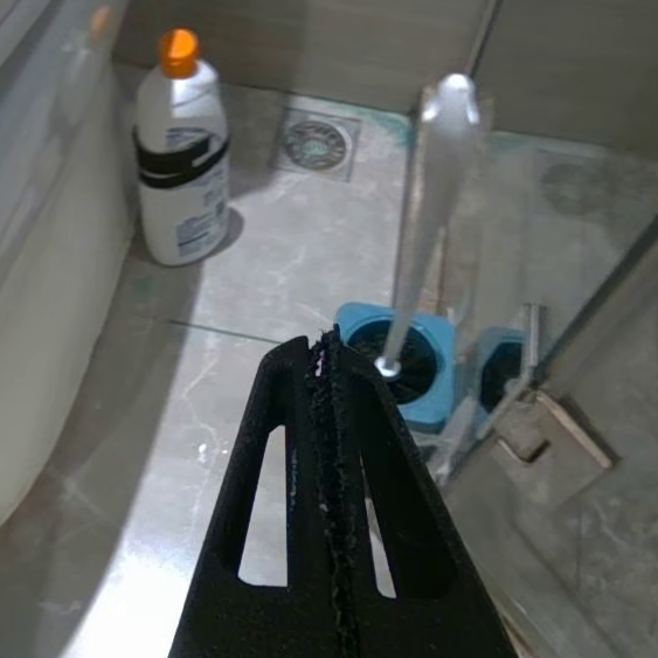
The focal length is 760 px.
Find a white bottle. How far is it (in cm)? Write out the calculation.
Position in the image: (184, 154)
Edges: (134, 151), (229, 142)
Span in the image = √((229 − 134)² + (151 − 142)²) = 95 px
Real span ≈ 8.6 cm
Distance = focal length × real span ÷ span in the image = 760 × 8.6 ÷ 95 = 68.8 cm
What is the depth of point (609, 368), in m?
0.354
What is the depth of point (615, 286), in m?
0.329
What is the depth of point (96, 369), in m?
0.743
